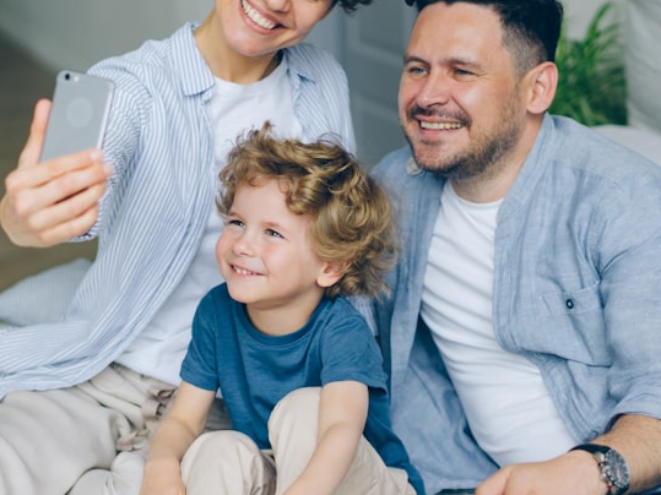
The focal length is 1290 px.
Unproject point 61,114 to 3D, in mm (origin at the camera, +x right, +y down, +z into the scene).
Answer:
(-333, -165, 1627)

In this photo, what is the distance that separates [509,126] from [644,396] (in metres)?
0.44

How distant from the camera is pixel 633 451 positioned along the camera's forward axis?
5.14ft

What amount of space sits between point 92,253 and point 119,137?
7.20 feet

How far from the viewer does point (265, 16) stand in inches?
74.3

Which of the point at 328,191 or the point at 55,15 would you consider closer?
the point at 328,191

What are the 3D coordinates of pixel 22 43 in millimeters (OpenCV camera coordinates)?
(-1767, -1175, 7550)

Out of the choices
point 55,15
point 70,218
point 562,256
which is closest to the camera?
point 70,218

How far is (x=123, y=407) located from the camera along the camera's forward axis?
198cm

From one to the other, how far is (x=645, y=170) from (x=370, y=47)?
9.10ft

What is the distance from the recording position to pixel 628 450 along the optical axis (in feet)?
5.14

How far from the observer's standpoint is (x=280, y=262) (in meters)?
1.72

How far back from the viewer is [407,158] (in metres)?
2.02

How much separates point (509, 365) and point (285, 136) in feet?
1.67

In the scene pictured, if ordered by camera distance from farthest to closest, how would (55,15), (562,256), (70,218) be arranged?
(55,15) → (562,256) → (70,218)

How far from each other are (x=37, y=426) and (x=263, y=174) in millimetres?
496

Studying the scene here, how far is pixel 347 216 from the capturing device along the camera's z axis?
176 centimetres

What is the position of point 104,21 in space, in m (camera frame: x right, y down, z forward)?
(-1.06, -1.06, 6.13)

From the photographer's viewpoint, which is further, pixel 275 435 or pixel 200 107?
pixel 200 107

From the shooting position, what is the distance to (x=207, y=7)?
4.84 m

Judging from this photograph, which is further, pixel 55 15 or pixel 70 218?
pixel 55 15

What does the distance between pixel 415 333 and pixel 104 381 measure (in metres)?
0.48

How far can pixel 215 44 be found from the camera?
1990 mm
